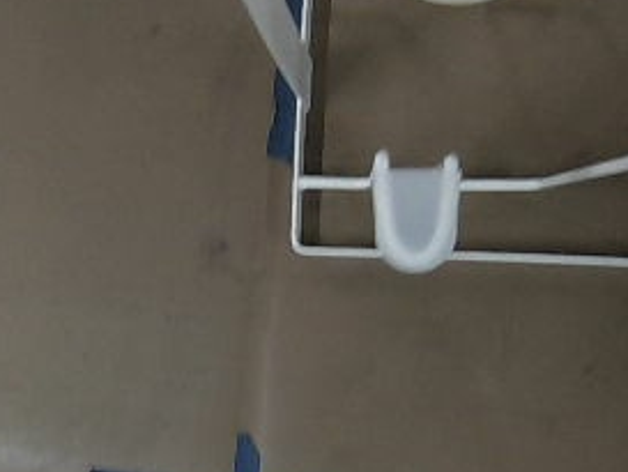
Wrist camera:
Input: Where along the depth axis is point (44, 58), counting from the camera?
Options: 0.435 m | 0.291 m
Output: 0.435 m
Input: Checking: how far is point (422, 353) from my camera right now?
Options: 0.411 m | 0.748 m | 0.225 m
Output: 0.411 m
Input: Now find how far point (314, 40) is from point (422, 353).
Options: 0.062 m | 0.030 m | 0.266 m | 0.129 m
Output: 0.129 m
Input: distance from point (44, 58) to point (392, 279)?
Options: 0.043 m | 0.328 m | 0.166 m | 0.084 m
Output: 0.166 m
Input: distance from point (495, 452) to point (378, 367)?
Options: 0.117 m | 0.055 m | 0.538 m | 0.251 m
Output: 0.055 m
